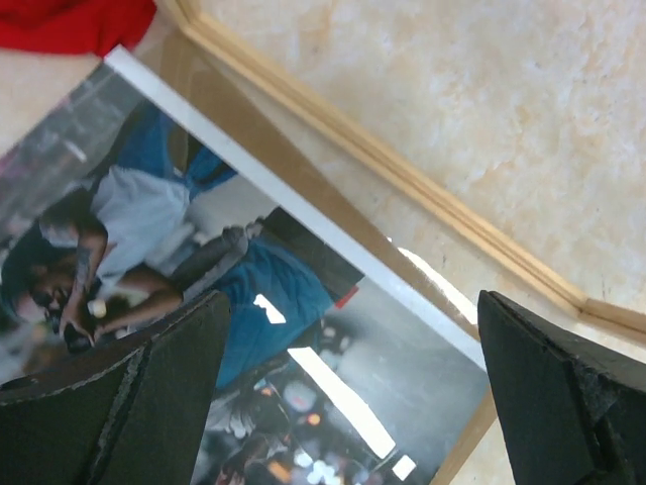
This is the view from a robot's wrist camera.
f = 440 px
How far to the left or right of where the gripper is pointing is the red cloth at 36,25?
21.5 cm left
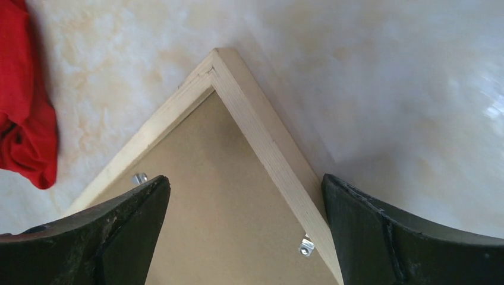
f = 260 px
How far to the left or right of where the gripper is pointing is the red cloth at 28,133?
23.2 cm left
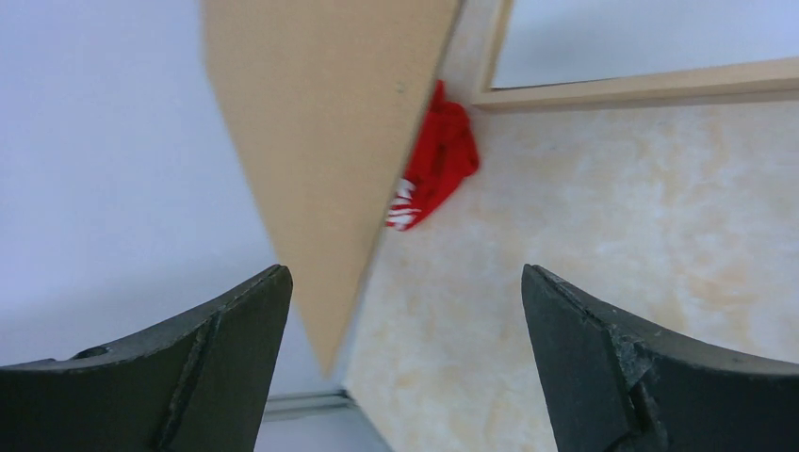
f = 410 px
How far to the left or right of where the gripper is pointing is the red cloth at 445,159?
5.1 cm right
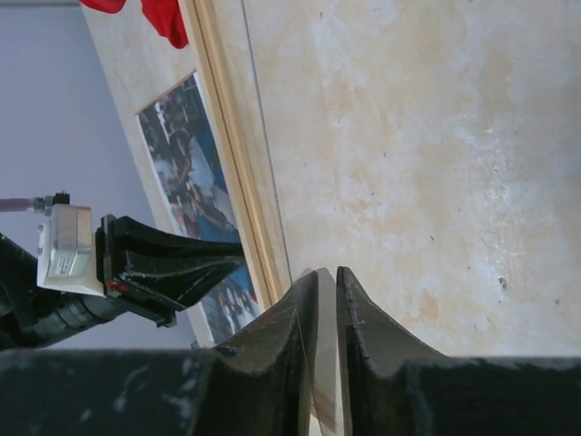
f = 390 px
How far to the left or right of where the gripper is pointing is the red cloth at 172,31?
15.1 cm left
